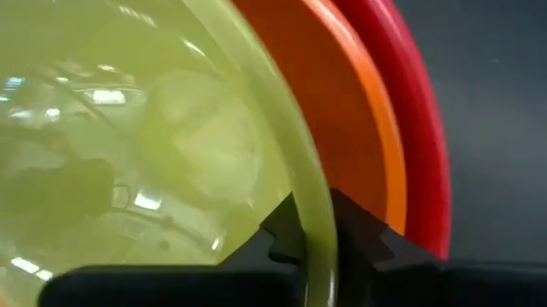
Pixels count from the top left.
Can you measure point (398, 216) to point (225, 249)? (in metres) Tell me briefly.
Estimated: 0.073 meters.
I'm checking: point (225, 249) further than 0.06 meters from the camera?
yes
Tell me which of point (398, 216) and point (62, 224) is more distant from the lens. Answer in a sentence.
Point (62, 224), it's more distant.
